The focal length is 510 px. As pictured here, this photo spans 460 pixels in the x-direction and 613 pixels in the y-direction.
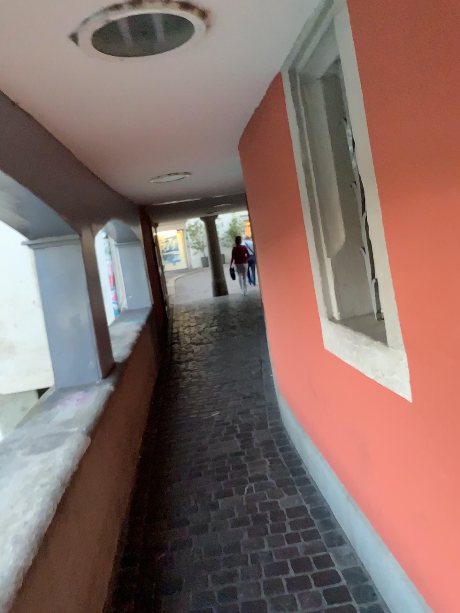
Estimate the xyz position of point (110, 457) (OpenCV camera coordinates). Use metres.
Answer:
(-0.56, 0.74, 2.41)

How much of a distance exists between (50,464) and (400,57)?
170 centimetres

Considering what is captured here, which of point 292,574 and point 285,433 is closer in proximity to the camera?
point 292,574

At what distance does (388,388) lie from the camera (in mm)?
1538

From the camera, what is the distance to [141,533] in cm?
240

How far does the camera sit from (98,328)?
3.09 meters

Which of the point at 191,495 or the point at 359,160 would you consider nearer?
the point at 359,160

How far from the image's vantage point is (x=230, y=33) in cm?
159

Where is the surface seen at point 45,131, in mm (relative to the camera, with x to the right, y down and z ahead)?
(-814, -747, 2279)

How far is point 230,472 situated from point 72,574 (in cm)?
142

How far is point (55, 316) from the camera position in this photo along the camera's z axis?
302 cm

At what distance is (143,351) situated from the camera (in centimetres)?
420

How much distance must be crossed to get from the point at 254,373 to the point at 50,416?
8.95 feet

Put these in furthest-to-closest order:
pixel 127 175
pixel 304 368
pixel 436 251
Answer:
1. pixel 127 175
2. pixel 304 368
3. pixel 436 251

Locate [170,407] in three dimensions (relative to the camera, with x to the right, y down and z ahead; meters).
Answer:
(-0.49, 0.89, 4.27)

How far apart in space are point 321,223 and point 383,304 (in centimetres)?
71

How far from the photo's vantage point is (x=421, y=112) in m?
1.01

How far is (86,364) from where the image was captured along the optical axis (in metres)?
3.05

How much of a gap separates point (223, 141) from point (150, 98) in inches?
44.4

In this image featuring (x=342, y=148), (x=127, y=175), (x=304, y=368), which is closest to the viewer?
(x=342, y=148)

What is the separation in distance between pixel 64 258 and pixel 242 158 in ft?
3.91

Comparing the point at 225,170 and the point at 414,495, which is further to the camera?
the point at 225,170

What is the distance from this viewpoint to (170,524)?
246 cm
